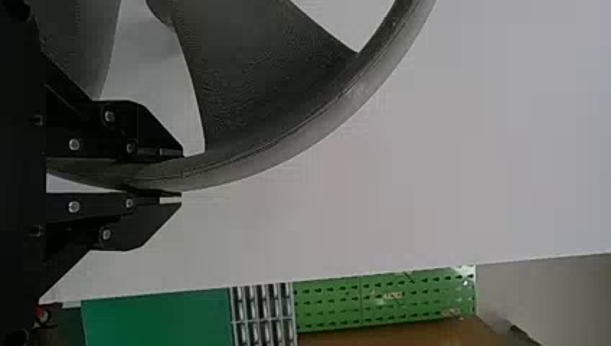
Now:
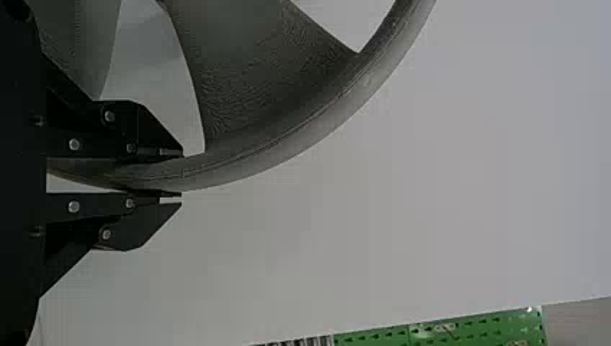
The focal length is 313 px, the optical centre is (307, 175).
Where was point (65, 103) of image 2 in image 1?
on the gripper
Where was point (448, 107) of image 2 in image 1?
[383, 111]
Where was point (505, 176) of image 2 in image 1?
[419, 166]
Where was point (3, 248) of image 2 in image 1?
on the gripper
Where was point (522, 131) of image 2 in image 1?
[435, 134]
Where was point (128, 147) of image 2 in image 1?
on the gripper
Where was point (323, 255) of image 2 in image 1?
[282, 217]
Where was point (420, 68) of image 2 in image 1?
hidden
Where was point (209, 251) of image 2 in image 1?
[195, 211]
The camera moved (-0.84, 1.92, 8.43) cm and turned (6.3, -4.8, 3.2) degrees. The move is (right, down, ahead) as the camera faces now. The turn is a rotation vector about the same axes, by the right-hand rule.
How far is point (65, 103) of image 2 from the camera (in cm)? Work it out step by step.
Match in image 1: it moves with the camera, so can't triangulate
Estimated depth ≈ 10.2 cm
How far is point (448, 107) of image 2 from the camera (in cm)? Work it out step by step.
Match in image 1: (383, 111)
Lens distortion: small
Corrected for the turn = (383, 111) rotated by (-6.3, 4.8, -3.2) degrees = (407, 140)
Disparity in x = 407 − 448 = -41 px
Pixels from centre = 407 − 307 = 100 px
Depth = (focal length × move right − pixels from centre × move ahead) / disparity = (313 × (-0.84) − 100 × 8.43) / (-41) = (-262.92 − 843) / (-41) = -1105.92 / (-41) = 27.0 cm
